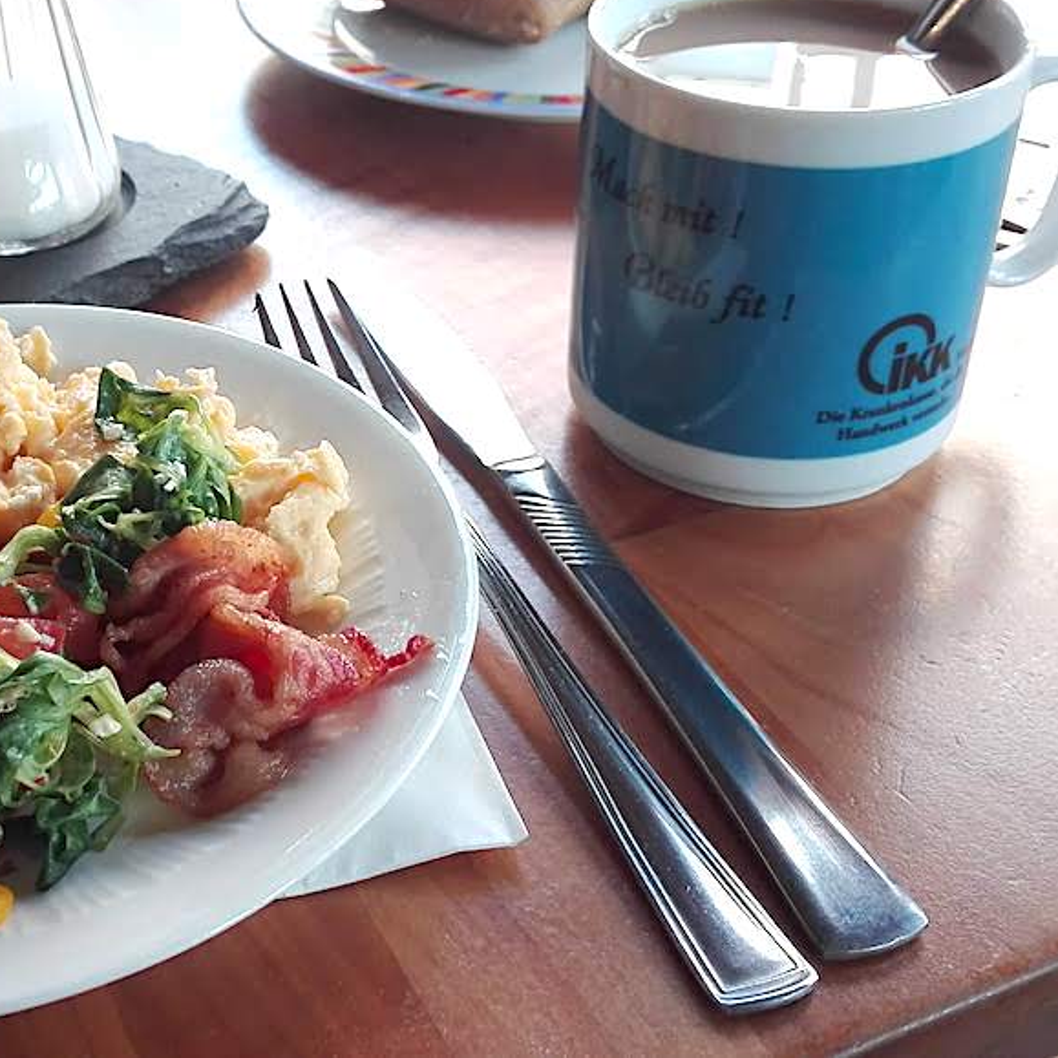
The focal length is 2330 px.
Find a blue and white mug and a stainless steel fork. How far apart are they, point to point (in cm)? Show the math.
Blue and white mug: at (799, 245), depth ≈ 43.0 cm
Stainless steel fork: at (591, 737), depth ≈ 41.1 cm
Difference in the image plane ≈ 9.8 cm
Depth difference = 43.0 − 41.1 = 1.9 cm
Total distance = √(difference in the image plane² + depth difference²) = √(9.8² + 1.9²) = 10.0 cm
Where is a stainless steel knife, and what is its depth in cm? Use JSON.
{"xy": [656, 651], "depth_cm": 42.7}
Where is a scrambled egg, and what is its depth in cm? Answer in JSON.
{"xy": [11, 437], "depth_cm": 45.5}
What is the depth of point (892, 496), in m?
0.47
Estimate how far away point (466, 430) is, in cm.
48.8
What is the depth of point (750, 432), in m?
0.45
